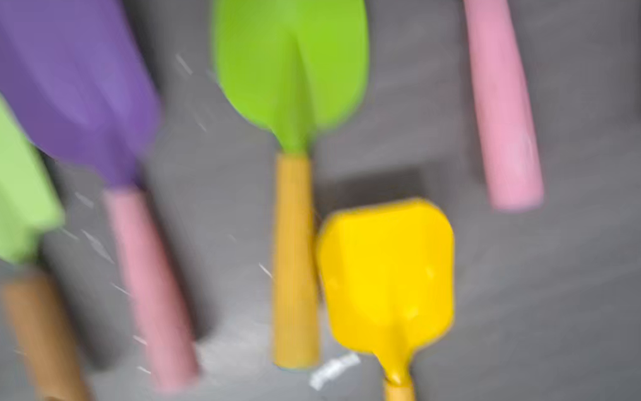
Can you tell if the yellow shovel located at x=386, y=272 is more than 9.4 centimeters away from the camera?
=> yes
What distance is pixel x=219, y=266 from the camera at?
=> about 22.8 centimeters
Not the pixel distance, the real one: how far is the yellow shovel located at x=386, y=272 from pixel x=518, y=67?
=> about 10.2 centimeters
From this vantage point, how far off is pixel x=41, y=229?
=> about 22.5 centimeters
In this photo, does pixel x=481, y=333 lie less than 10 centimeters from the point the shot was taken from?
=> no
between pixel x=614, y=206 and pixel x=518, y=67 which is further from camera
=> pixel x=614, y=206
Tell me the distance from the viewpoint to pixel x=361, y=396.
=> about 25.1 centimeters
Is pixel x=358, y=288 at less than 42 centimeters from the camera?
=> yes
